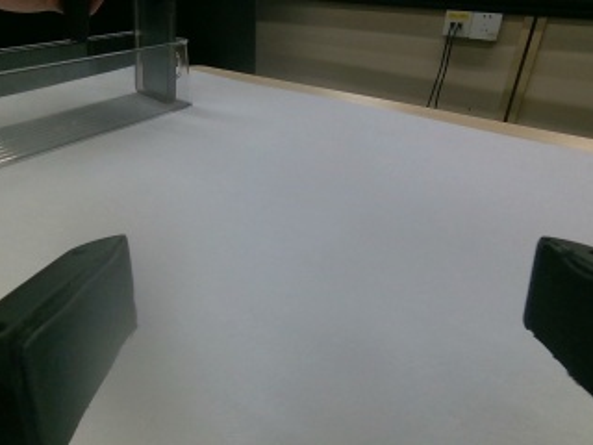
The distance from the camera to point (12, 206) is 11.3 in.
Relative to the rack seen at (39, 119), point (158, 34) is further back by 3.9 in.
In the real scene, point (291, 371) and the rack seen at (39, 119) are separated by 12.7 in, point to point.
